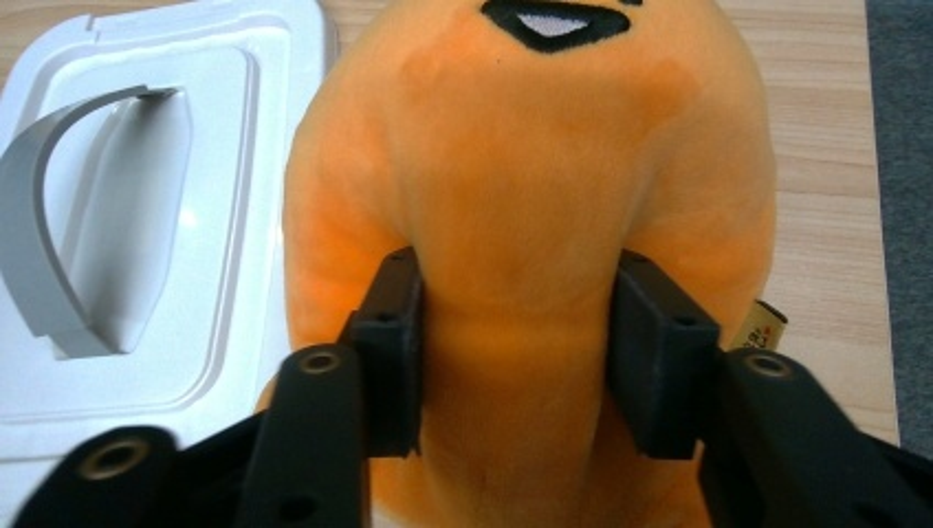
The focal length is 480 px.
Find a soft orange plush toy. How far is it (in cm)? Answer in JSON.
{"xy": [533, 137], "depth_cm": 8.3}
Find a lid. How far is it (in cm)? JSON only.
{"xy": [150, 238], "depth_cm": 20.5}
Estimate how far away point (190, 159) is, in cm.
21.6
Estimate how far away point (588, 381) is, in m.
0.09
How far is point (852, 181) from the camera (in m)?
0.17
